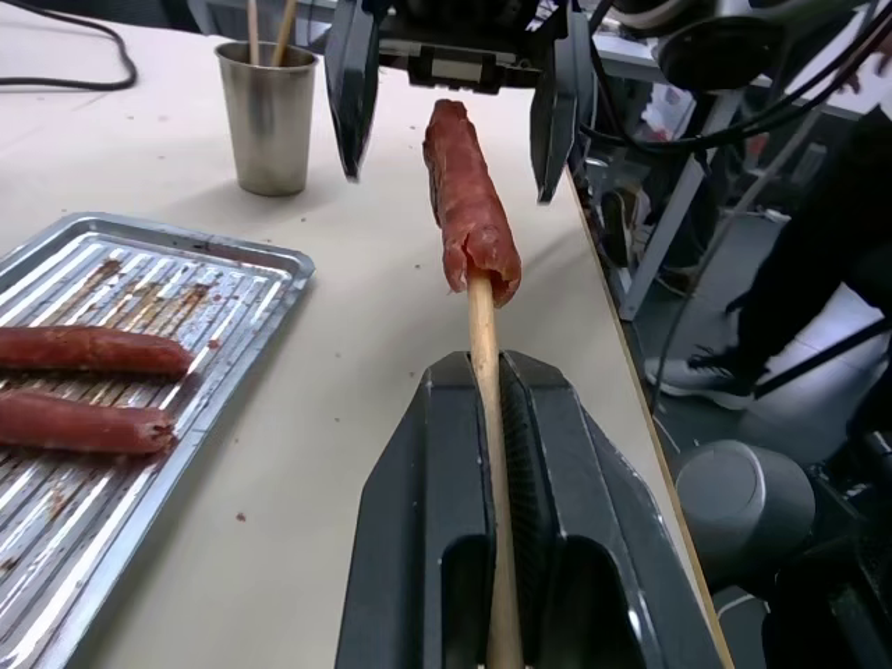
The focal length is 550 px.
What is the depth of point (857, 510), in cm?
34.7
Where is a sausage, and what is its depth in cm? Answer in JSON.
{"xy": [468, 212], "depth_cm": 12.6}
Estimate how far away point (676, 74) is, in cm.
30.4
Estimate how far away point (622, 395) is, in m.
0.260
